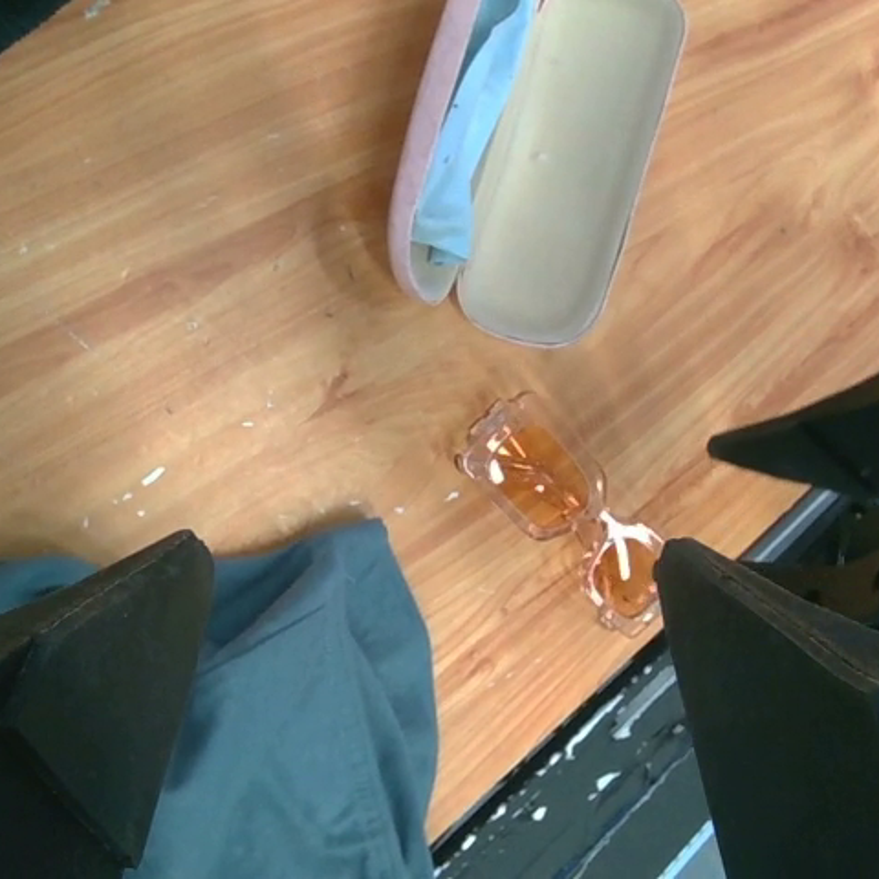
Between the soft blue-grey cloth located at (303, 759) and the pink case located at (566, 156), my fingertips are closest to the soft blue-grey cloth.
Ignoring sideways offset, the light-blue cloth located at (491, 59) is ahead of the fingertips along the gripper's pointing direction by 0.21 meters.
I need to move sideways to line up with the light-blue cloth located at (491, 59), and the move is 0.02 meters right.
